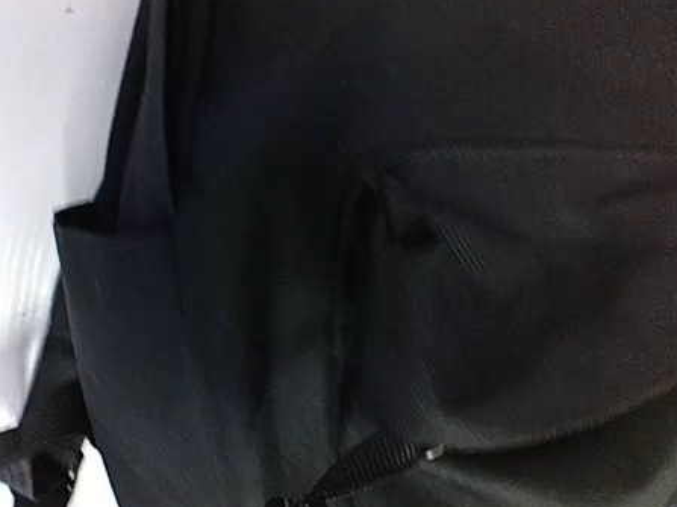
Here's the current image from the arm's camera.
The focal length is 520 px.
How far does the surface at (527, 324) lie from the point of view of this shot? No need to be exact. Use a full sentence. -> From the lens, the surface at (527, 324) is about 18 centimetres away.
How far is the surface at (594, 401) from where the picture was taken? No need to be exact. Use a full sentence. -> The estimated depth of the surface at (594, 401) from the camera is 17 centimetres.
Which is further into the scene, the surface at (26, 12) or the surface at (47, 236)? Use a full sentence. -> Of the surface at (26, 12) and the surface at (47, 236), the one farther from the camera is the surface at (47, 236).
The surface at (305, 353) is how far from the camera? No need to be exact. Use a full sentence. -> The distance from the camera to the surface at (305, 353) is 18 centimetres.
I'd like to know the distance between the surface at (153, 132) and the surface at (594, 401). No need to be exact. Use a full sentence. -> The vector from the surface at (153, 132) to the surface at (594, 401) has a length of 18 centimetres.
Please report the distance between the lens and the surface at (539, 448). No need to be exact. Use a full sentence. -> Along the camera's viewing axis, the surface at (539, 448) is 17 centimetres out.
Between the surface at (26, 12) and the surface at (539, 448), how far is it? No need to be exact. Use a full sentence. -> The surface at (26, 12) lies at a distance from the surface at (539, 448) of about 24 centimetres.
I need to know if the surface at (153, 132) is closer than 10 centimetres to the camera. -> No.
